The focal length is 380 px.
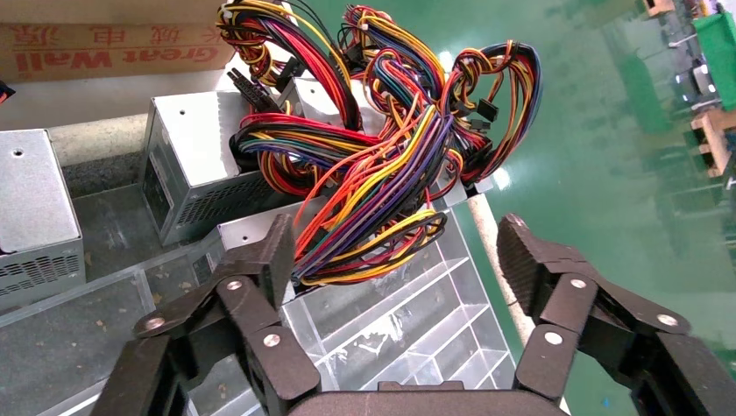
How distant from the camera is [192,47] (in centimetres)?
44.1

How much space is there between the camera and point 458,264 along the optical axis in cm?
52.0

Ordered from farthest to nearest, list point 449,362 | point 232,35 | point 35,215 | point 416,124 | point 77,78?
point 449,362
point 77,78
point 232,35
point 416,124
point 35,215

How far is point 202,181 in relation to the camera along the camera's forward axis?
0.251 meters

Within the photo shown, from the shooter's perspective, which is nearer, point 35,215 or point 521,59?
point 35,215

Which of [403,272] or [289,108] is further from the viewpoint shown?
[403,272]

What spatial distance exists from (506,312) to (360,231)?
0.418 metres

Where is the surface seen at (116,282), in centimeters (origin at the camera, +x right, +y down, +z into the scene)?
(-21.6, 6.4, 32.6)

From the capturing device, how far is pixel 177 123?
0.823ft

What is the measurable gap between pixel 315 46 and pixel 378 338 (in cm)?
34.1

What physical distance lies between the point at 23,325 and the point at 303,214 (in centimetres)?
23.0

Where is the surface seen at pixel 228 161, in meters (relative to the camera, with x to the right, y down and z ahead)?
(-0.096, -0.032, 0.264)

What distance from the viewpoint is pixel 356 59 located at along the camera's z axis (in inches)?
13.88

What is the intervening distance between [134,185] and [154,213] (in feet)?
0.110

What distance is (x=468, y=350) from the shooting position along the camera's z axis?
0.544 meters

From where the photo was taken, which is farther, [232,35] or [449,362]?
[449,362]

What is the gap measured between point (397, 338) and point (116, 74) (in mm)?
458

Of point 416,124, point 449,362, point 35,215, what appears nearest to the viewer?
point 35,215

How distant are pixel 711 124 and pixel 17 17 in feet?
20.870

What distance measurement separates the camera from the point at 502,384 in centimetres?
54.2

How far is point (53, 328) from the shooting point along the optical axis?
29.6 cm

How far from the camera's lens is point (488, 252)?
53.2cm

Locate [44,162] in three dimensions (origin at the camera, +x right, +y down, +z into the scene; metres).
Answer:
(-0.169, -0.024, 0.199)
